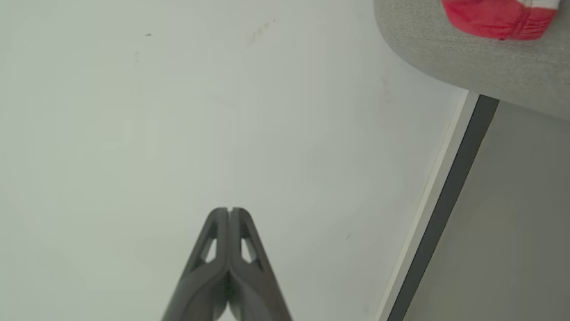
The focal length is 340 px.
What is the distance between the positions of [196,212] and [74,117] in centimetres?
26.3

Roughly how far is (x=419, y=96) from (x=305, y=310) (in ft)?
1.60

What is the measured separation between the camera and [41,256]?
1.912 ft

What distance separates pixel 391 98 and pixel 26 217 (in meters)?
0.68

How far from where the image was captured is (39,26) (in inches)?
18.17

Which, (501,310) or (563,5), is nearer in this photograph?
(563,5)

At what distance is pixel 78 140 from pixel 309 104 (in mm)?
391

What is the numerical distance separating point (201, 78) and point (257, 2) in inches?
5.35

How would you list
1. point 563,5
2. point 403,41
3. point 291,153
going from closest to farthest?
point 563,5
point 403,41
point 291,153

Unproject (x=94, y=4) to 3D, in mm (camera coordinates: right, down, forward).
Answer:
(-273, -226, 469)

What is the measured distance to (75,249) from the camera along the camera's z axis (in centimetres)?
59.1

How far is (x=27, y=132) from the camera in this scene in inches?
19.91

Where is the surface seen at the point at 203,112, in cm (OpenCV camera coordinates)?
(-13.5, -7.8, 55.1)

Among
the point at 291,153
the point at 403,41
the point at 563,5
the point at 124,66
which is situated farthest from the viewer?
the point at 291,153

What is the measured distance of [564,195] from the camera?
0.51 metres

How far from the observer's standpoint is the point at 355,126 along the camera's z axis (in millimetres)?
607

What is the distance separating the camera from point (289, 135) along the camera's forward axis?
59.1 cm

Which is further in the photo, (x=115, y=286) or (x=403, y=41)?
(x=115, y=286)

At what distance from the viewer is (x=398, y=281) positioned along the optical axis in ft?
2.43

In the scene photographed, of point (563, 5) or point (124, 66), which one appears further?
point (124, 66)

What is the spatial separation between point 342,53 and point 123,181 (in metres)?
0.42

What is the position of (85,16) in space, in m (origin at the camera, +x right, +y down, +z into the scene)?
(-0.290, -0.212, 0.472)

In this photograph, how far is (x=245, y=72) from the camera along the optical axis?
542 millimetres
